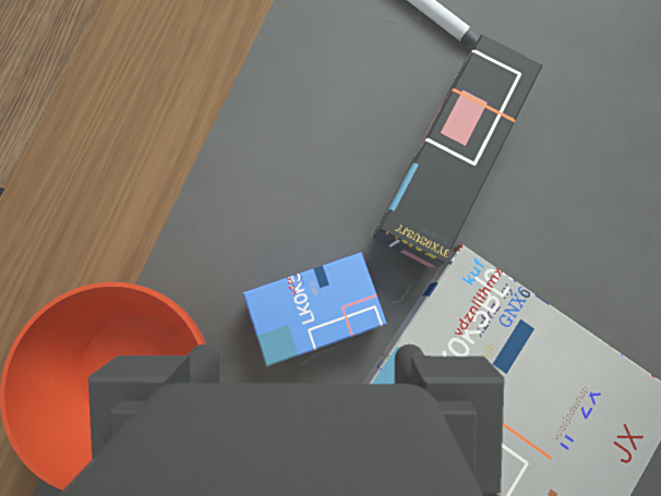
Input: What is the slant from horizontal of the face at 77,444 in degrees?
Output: Around 63°.
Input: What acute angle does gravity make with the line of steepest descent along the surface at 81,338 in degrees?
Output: Around 34°.
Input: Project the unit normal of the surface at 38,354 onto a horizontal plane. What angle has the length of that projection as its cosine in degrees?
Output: Around 20°.
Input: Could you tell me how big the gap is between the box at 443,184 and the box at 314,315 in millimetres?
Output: Around 12 mm.
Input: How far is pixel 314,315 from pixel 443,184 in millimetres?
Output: Around 80 mm.
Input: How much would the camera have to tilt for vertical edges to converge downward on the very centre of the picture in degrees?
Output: Around 6°.
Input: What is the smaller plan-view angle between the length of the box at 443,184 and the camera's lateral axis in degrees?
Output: Around 62°.
